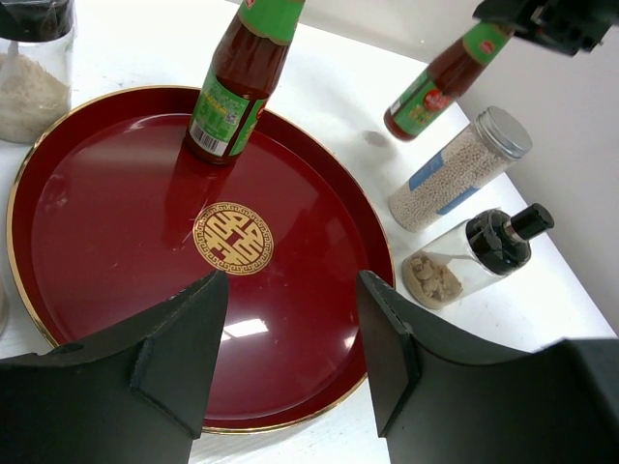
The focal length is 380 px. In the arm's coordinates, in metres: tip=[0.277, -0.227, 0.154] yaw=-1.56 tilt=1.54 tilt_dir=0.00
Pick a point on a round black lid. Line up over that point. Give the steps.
Round black lid: at (534, 219)
Spot straight below the gripper: (193, 375)
Error right in the picture ≈ 0.221 m
Error up in the picture ≈ 0.121 m
Picture right, in the arm's axes = (cos(yaw), sin(yaw)) = (cos(-1.56), sin(-1.56)) = (0.011, -1.000)
Picture up, in the arm's axes = (-sin(yaw), cos(yaw)) = (1.000, 0.011)
Move = error right · picture right + error up · picture up = 0.221 · (0.011, -1.000) + 0.121 · (1.000, 0.011) = (0.123, -0.220) m
New position = tip + move = (0.277, -0.227) + (0.123, -0.220) = (0.400, -0.447) m
Distance to move = √(0.123² + (-0.220)²) = 0.252 m
Lined up to begin with (within 0.02 m)? 0.252 ≥ 0.02, so no
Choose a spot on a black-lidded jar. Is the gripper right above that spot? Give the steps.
Black-lidded jar: at (486, 246)
Spot straight below the gripper: (193, 375)
Error right in the picture ≈ 0.207 m
Error up in the picture ≈ 0.113 m
Picture right, in the arm's axes = (cos(yaw), sin(yaw)) = (cos(-1.56), sin(-1.56)) = (0.011, -1.000)
Picture up, in the arm's axes = (-sin(yaw), cos(yaw)) = (1.000, 0.011)
Move = error right · picture right + error up · picture up = 0.207 · (0.011, -1.000) + 0.113 · (1.000, 0.011) = (0.115, -0.206) m
New position = tip + move = (0.277, -0.227) + (0.115, -0.206) = (0.392, -0.433) m
Distance to move = √(0.115² + (-0.206)²) = 0.236 m
Lined up (within 0.02 m)? 0.236 ≥ 0.02, so no
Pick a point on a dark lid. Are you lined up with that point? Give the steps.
Dark lid: at (26, 19)
Spot straight below the gripper: (193, 375)
Error right in the picture ≈ -0.148 m
Error up in the picture ≈ 0.143 m
Picture right, in the arm's axes = (cos(yaw), sin(yaw)) = (cos(-1.56), sin(-1.56)) = (0.011, -1.000)
Picture up, in the arm's axes = (-sin(yaw), cos(yaw)) = (1.000, 0.011)
Move = error right · picture right + error up · picture up = -0.148 · (0.011, -1.000) + 0.143 · (1.000, 0.011) = (0.141, 0.150) m
New position = tip + move = (0.277, -0.227) + (0.141, 0.150) = (0.418, -0.077) m
Distance to move = √(0.141² + 0.150²) = 0.206 m
Lined up (within 0.02 m)? 0.206 ≥ 0.02, so no
